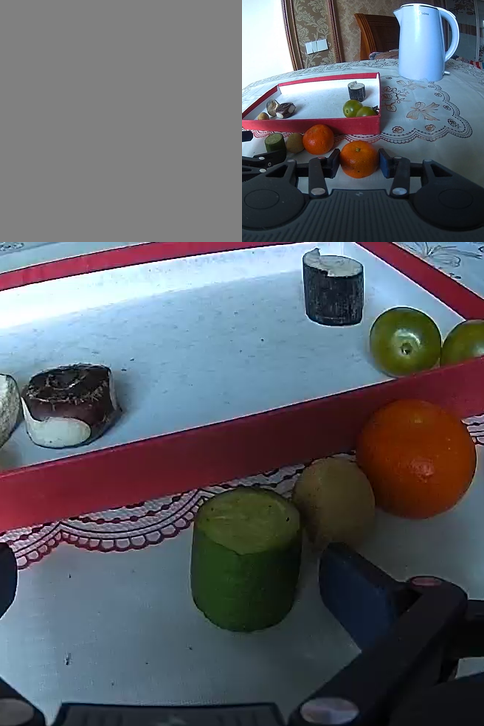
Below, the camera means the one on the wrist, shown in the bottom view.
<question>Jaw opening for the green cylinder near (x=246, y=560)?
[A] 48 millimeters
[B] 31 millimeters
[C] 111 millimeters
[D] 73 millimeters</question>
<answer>B</answer>
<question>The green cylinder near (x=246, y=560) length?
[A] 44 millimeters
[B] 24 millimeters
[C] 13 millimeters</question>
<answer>A</answer>
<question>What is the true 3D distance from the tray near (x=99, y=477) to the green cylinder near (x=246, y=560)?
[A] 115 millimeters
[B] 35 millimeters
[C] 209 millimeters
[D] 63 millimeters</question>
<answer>D</answer>
